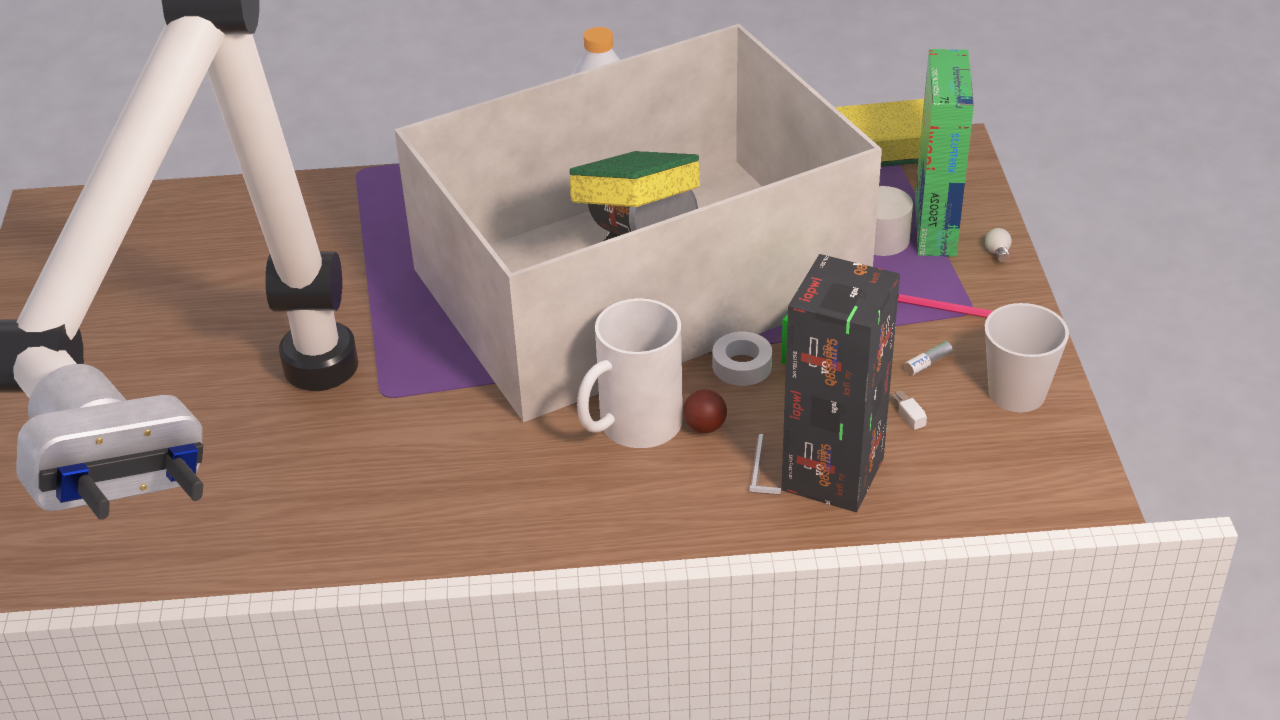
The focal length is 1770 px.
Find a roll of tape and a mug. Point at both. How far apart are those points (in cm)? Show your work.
Roll of tape: pixel (742, 369), depth ~ 163.7 cm
Mug: pixel (636, 378), depth ~ 153.6 cm
Offset in the image plane ~ 9.8 cm
Depth offset = 163.7 - 153.6 = 10.1 cm
Distance = sqrt(offset in the image plane**2 + depth offset**2) = sqrt(9.8**2 + 10.1**2) = 14.1 cm
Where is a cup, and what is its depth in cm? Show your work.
Position in the image: (1018, 371)
Opposite edges: (1027, 303), (1027, 411)
Apparent span = 411 - 303 = 108 px
Real span ~ 9.8 cm
Distance from the camera = focal length * real span / apparent span = 1770 * 9.8 / 108 = 160.6 cm
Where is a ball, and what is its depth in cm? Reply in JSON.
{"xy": [704, 411], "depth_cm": 157.6}
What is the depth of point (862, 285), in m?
1.423
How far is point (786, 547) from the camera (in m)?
1.496
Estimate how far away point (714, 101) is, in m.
1.849
